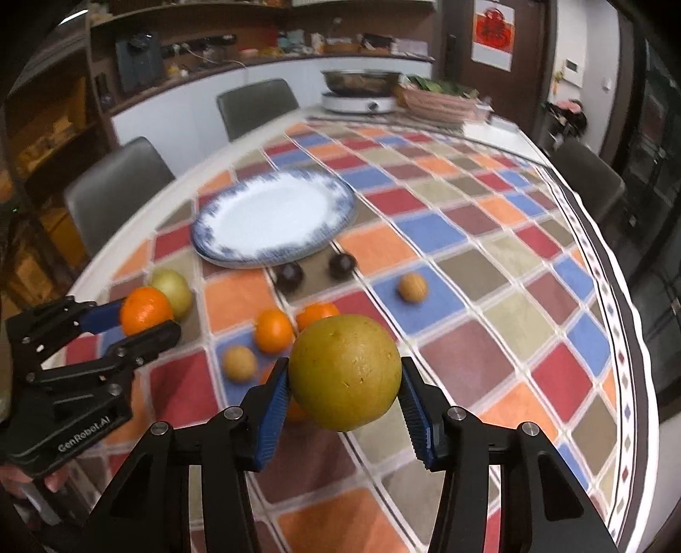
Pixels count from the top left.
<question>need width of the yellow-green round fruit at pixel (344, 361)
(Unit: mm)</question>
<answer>About 45 millimeters.</answer>
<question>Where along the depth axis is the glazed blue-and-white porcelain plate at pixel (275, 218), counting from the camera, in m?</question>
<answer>About 0.315 meters.</answer>
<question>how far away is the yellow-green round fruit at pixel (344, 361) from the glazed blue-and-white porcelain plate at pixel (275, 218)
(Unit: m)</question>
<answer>About 0.269 meters.</answer>
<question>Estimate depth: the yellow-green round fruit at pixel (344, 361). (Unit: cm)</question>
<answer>About 9.0 centimeters.</answer>
